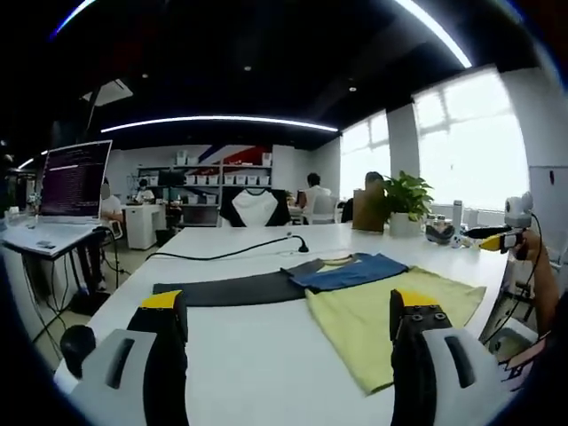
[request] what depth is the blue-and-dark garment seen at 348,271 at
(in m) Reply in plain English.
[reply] Looking through the camera, the blue-and-dark garment seen at 348,271 is about 0.455m away.
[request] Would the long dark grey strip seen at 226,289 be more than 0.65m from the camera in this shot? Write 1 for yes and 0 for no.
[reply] 0
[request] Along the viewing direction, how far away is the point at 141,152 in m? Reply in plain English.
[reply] From where the picture was taken, the point at 141,152 is about 4.224m away.
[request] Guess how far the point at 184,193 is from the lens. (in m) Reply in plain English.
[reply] From the viewpoint of this photo, the point at 184,193 is 4.757m away.
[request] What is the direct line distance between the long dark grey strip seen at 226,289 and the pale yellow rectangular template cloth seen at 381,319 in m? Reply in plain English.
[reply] The distance from the long dark grey strip seen at 226,289 to the pale yellow rectangular template cloth seen at 381,319 is 0.302m.
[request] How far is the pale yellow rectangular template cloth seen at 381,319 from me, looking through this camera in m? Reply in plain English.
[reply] Along the camera's viewing axis, the pale yellow rectangular template cloth seen at 381,319 is 0.242m out.
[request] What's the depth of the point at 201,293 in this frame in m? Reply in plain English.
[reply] From the viewpoint of this photo, the point at 201,293 is 0.320m away.
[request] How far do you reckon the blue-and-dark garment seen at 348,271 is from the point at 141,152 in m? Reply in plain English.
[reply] The segment joining the blue-and-dark garment seen at 348,271 and the point at 141,152 has a length of 6.391m.
